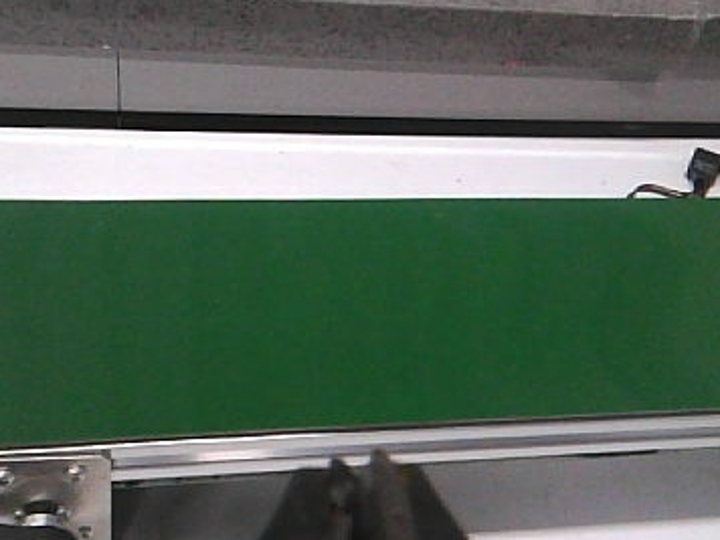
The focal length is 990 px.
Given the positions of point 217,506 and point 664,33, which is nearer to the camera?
point 217,506

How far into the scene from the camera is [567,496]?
1.488ft

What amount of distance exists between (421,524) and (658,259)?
1.335ft

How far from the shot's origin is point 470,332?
42.7 cm

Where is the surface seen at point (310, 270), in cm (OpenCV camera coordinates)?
(-2.2, 0.0, 44.6)

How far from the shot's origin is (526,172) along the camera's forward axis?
2.184 feet

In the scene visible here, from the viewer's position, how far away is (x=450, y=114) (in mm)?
691

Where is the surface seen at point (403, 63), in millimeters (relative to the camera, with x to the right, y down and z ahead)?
(28, -133, 646)

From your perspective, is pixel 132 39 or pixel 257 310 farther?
pixel 132 39

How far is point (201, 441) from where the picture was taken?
364 millimetres

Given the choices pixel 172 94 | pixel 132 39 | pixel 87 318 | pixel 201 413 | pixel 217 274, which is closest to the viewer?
pixel 201 413

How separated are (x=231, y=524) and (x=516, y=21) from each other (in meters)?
0.376

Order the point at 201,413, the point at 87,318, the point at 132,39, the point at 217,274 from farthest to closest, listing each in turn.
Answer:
the point at 132,39
the point at 217,274
the point at 87,318
the point at 201,413

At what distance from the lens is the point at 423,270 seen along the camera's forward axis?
17.95 inches

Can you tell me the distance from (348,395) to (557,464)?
0.435 feet

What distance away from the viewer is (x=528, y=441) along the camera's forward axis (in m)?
0.396

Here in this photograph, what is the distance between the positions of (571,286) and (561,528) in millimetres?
110

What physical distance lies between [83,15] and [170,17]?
0.164 feet

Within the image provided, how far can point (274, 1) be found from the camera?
60.1 cm

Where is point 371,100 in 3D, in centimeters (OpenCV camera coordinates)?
(0.7, -11.4, 67.2)

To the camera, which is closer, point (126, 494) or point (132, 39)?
point (126, 494)

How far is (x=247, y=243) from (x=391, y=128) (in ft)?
0.856

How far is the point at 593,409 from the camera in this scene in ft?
1.308
